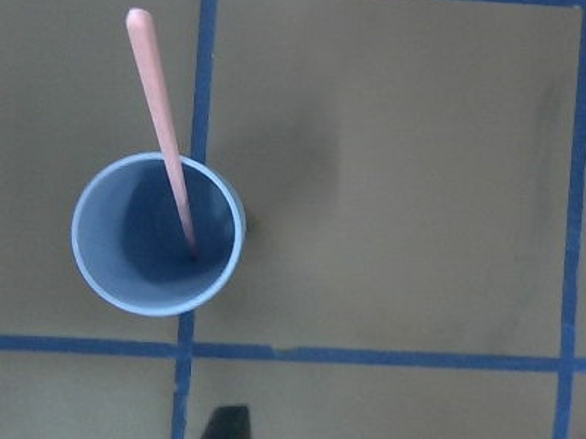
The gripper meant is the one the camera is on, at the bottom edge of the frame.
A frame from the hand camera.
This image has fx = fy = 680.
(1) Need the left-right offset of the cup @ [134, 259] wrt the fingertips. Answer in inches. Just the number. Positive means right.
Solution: -5.6
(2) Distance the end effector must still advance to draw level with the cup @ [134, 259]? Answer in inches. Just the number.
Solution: 8.8
